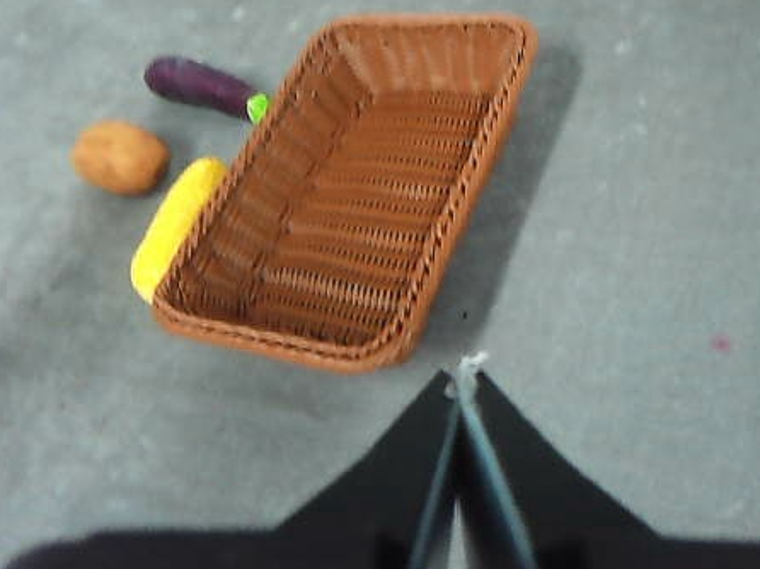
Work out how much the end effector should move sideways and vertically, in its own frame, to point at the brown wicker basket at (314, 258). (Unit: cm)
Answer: left 11.2 cm, down 14.2 cm
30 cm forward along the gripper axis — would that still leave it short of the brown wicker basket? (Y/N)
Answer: Y
